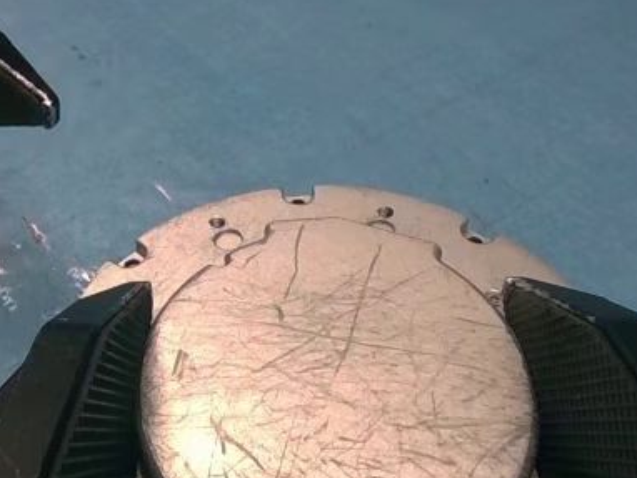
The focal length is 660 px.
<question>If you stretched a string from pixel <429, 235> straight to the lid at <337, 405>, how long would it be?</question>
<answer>Approximately 4.2cm.</answer>
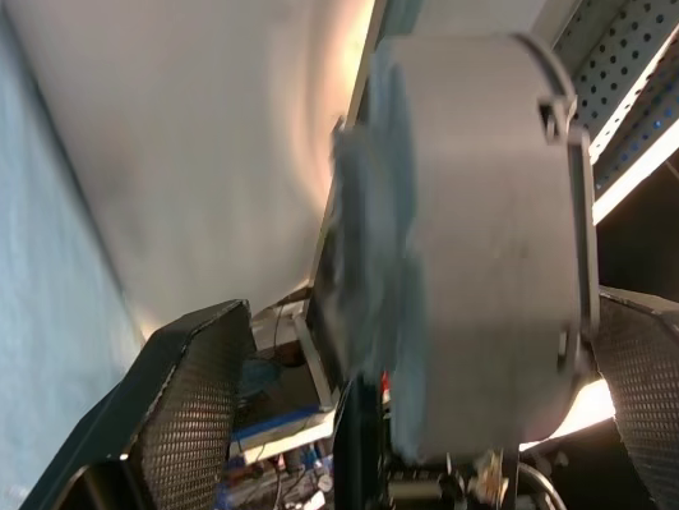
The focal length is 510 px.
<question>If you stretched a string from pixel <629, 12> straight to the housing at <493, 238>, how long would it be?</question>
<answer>Approximately 62.9cm.</answer>
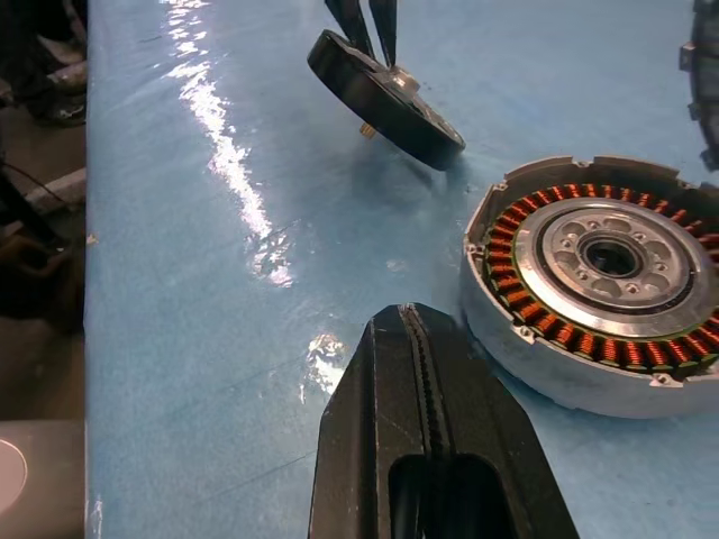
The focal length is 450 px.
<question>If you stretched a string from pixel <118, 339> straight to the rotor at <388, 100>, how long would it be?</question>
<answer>Approximately 14.9cm.</answer>
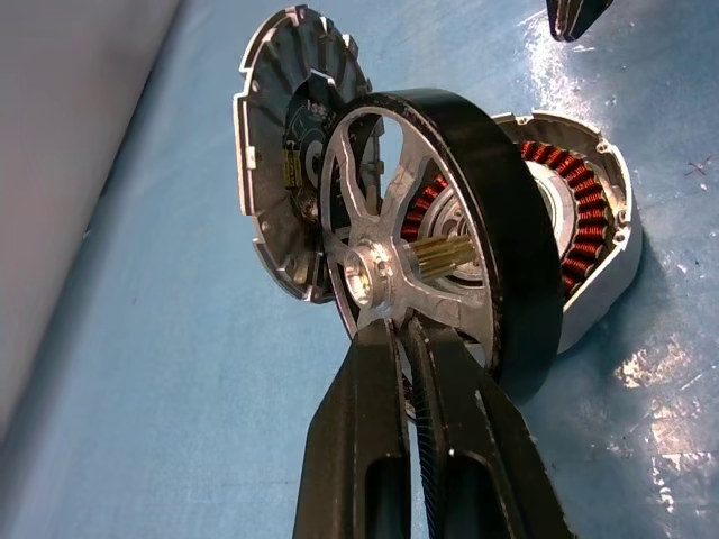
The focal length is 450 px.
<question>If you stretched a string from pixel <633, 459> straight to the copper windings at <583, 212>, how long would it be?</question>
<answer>Approximately 7.7cm.</answer>
